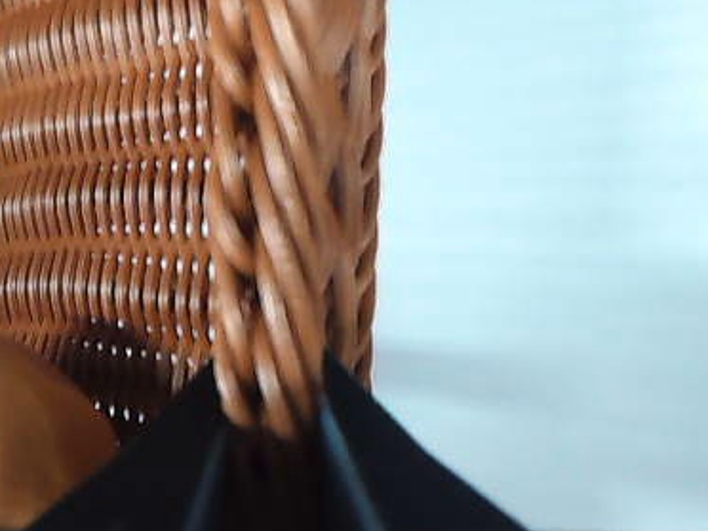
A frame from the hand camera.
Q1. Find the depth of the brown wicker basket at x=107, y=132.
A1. It's 21.1 cm away.

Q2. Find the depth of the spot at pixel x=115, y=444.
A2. It's 19.1 cm away.

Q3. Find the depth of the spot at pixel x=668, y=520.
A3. It's 25.5 cm away.

